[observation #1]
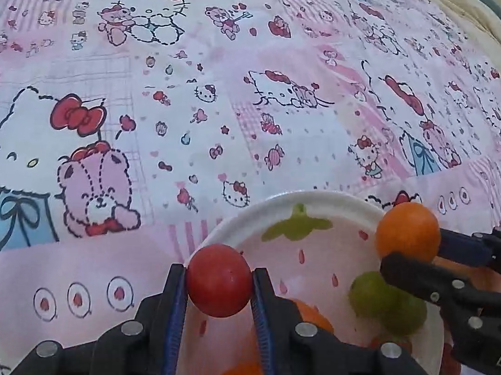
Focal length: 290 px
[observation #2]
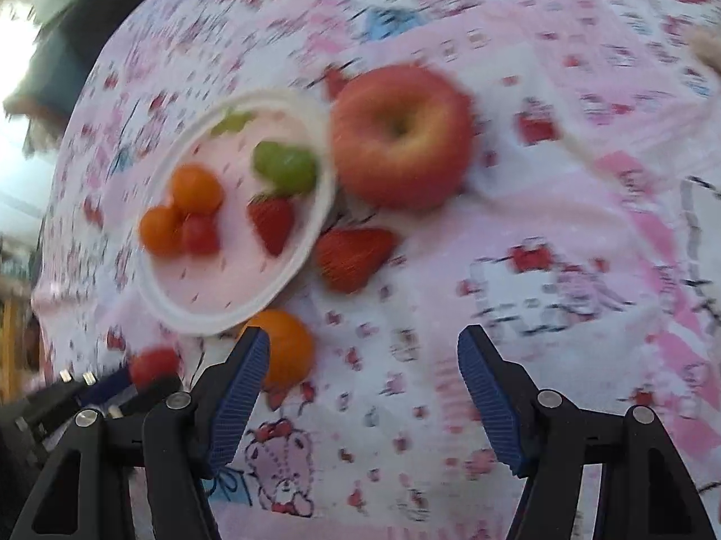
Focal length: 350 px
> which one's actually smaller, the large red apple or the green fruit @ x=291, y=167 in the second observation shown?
The green fruit.
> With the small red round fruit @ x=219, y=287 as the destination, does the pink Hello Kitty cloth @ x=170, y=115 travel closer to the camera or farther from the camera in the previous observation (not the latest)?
Closer.
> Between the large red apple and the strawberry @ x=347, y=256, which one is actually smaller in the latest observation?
The strawberry.
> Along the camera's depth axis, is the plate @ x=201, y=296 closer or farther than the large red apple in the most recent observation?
Farther.
